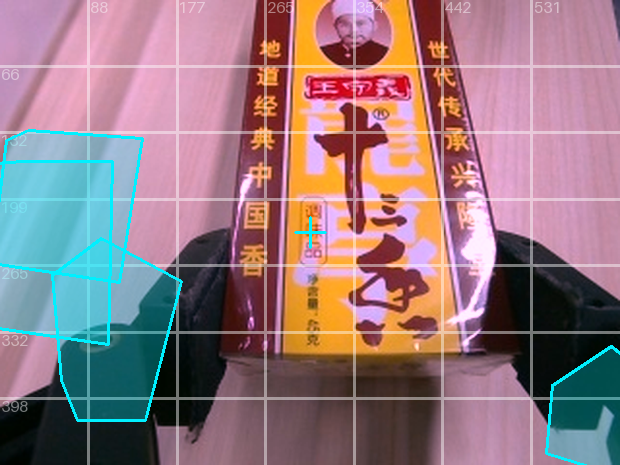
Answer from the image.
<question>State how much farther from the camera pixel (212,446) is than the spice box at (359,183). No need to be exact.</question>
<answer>1 inch</answer>
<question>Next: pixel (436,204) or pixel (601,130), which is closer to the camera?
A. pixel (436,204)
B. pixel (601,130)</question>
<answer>A.</answer>
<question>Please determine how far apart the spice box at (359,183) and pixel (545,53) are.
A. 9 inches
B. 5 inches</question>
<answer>B.</answer>
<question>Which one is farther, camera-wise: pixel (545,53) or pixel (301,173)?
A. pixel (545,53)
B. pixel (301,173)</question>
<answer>A.</answer>
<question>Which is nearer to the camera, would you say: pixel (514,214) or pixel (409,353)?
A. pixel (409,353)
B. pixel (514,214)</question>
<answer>A.</answer>
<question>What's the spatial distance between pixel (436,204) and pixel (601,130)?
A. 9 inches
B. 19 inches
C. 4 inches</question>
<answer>C.</answer>
